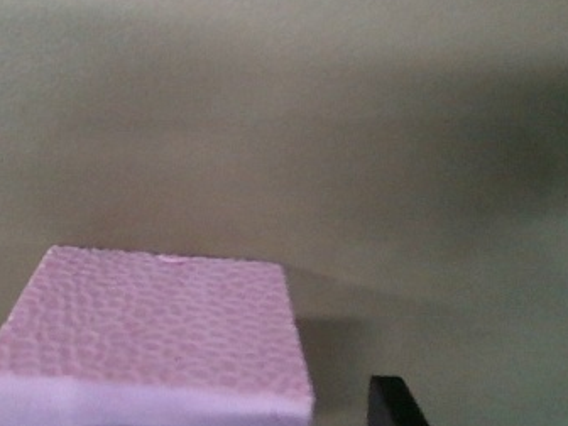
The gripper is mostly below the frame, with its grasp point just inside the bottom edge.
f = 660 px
Q: How far is the pink block seen at x=146, y=322 from the end of the gripper fingers?
A. 0.9 in
B. 1.7 in
A: B
